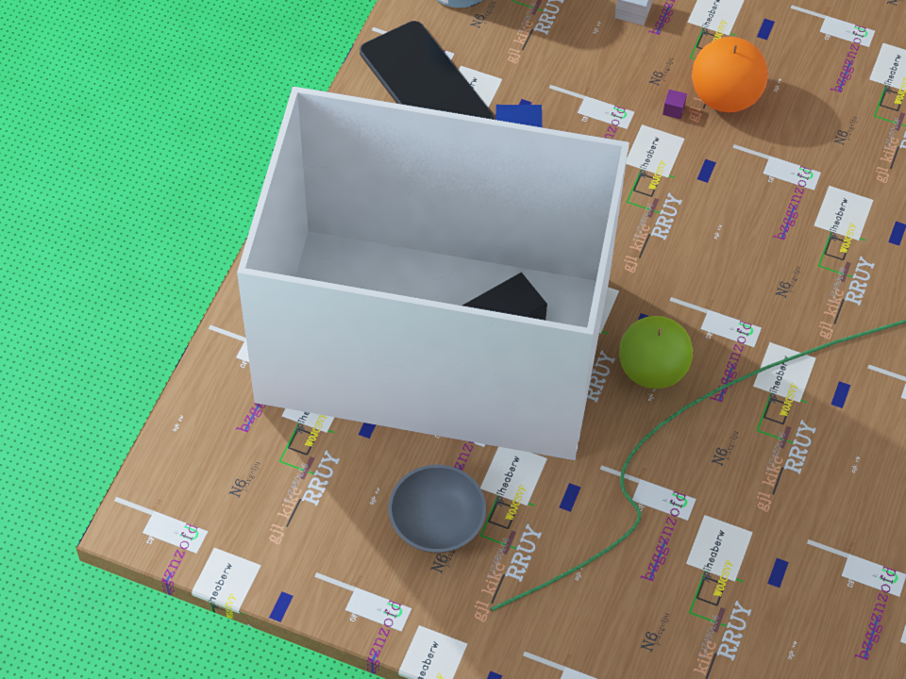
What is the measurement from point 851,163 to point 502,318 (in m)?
0.531

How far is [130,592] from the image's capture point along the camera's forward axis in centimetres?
256.7

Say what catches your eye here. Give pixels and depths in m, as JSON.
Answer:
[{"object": "phone", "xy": [421, 72], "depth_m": 2.112}, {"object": "bowl", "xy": [437, 508], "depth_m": 1.860}]

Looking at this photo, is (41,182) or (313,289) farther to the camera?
(41,182)

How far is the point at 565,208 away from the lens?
6.233 ft

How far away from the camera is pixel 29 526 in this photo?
261.2 centimetres

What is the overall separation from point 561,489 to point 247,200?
1.120 meters

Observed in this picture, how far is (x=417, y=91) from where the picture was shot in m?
2.099

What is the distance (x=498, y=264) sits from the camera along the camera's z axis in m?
1.998

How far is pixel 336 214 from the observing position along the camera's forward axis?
1981 mm

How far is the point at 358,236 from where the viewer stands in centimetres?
200.5

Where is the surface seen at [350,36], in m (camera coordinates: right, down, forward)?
(-0.149, -0.442, 3.030)

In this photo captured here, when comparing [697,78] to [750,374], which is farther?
[697,78]

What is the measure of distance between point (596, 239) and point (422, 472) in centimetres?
27.6

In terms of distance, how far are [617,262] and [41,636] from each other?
37.50 inches

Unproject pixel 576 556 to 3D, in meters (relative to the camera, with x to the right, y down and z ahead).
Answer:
(0.109, 0.193, 1.842)

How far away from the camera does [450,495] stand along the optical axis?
6.122 feet

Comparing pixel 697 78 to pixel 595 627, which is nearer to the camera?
pixel 595 627
